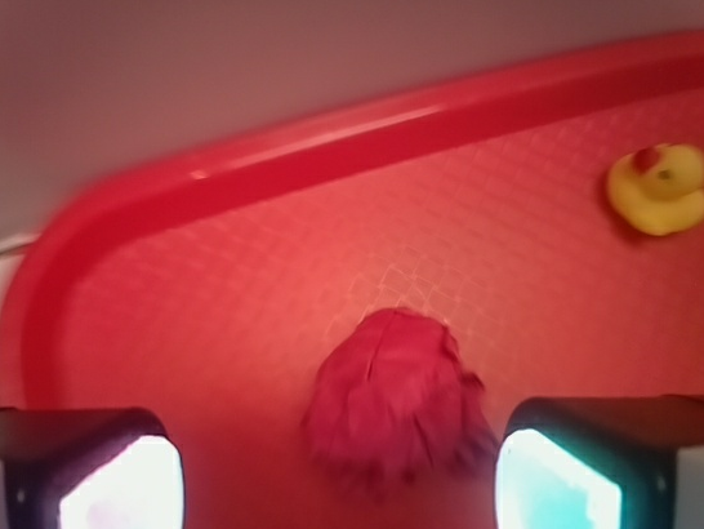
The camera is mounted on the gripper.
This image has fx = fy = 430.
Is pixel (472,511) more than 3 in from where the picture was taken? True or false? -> True.
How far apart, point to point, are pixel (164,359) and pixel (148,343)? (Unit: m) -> Somewhere around 0.008 m.
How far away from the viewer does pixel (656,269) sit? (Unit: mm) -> Approximately 154 mm.
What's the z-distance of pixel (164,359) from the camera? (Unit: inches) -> It's 5.6 in away.
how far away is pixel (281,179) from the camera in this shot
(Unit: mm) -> Pixel (281,179) sits about 158 mm away.
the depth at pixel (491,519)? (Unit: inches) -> 5.2 in from the camera.
